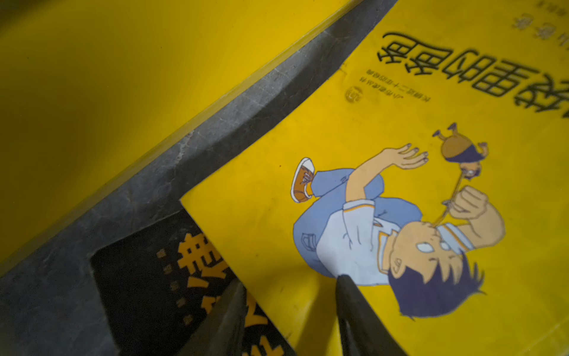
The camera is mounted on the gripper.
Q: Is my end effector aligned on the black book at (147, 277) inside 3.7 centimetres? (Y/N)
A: N.
